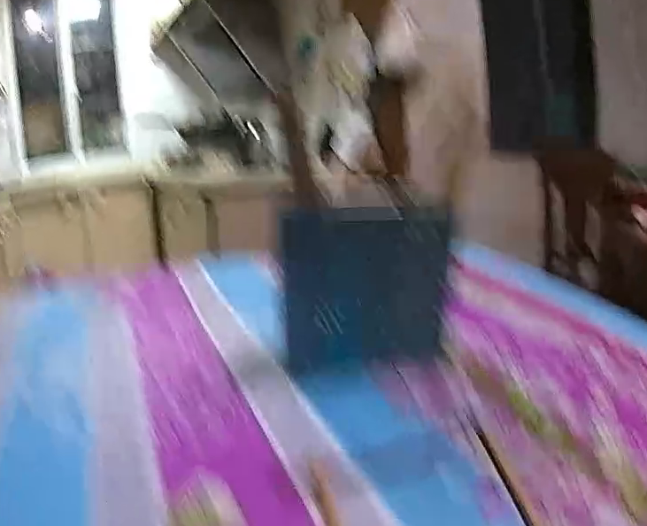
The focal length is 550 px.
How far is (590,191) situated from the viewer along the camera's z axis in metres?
2.073

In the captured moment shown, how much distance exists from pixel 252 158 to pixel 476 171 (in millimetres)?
894

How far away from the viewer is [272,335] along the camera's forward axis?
0.519m

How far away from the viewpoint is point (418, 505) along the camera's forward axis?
275 mm

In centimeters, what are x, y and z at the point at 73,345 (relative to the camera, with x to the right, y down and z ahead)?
(-24.8, 7.5, 49.7)

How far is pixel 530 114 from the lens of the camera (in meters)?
2.068

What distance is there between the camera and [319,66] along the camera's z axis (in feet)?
7.015

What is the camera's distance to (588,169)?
6.731ft

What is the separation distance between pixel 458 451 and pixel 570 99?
2.330 metres

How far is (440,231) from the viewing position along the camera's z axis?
42.5 centimetres

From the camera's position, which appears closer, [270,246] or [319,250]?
[319,250]

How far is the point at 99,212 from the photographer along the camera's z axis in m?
2.926

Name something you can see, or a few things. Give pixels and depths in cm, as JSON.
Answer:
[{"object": "dark blue utensil holder", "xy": [365, 289], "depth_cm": 41.3}]

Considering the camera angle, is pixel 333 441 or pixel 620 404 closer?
pixel 333 441

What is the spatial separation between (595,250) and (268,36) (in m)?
1.673

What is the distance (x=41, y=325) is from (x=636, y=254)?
4.081 ft

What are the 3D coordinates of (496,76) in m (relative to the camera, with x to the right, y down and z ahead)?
(0.662, -0.730, 1.918)

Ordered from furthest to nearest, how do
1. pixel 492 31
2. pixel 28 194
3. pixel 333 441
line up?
1. pixel 28 194
2. pixel 492 31
3. pixel 333 441
